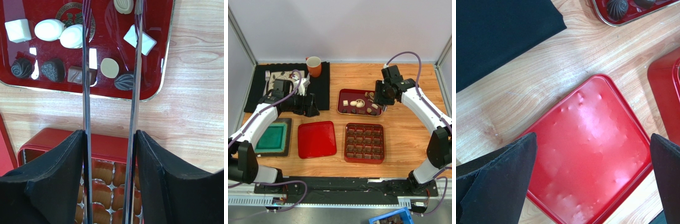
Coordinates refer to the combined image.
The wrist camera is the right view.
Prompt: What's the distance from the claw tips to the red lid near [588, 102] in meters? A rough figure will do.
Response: 0.14

